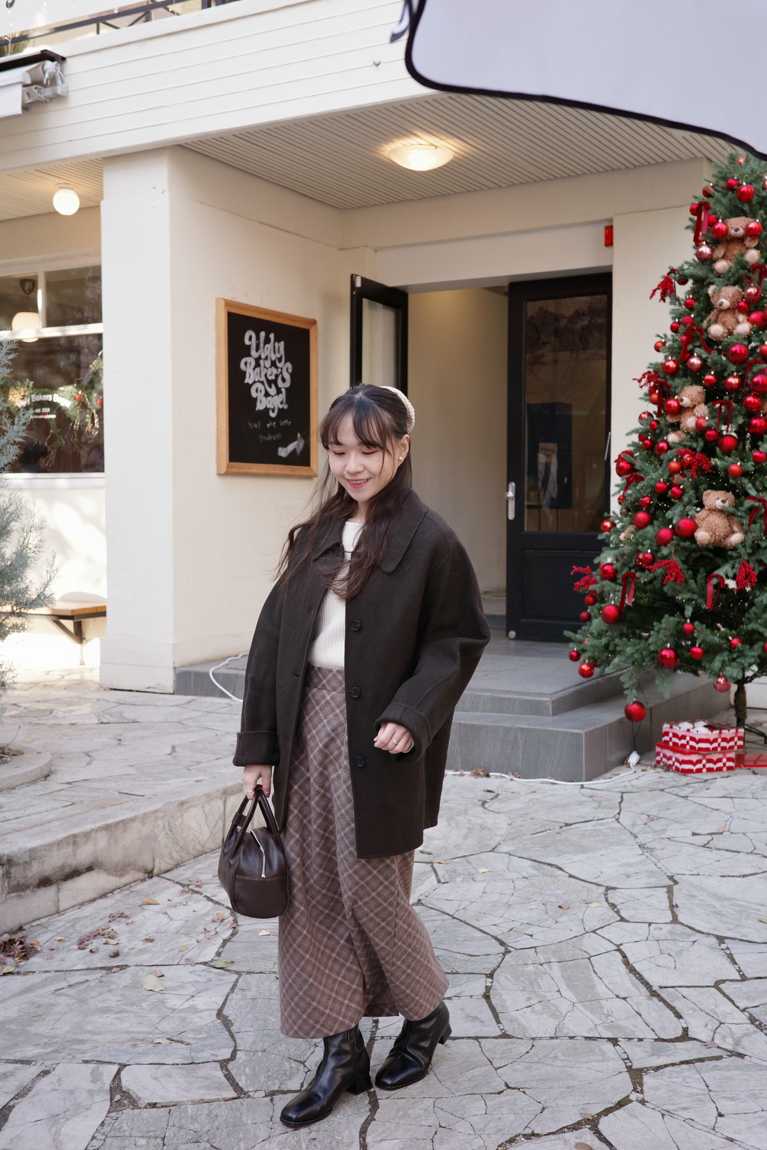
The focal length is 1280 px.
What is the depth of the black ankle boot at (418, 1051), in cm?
291.0
